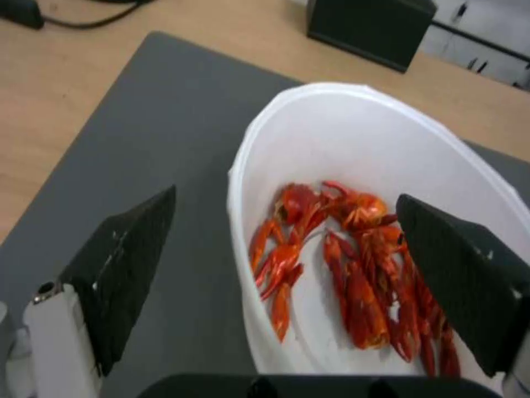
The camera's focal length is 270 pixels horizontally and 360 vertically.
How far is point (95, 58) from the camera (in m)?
0.327
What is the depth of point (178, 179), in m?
0.264
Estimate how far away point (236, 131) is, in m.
0.317
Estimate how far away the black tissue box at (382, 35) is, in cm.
46.3
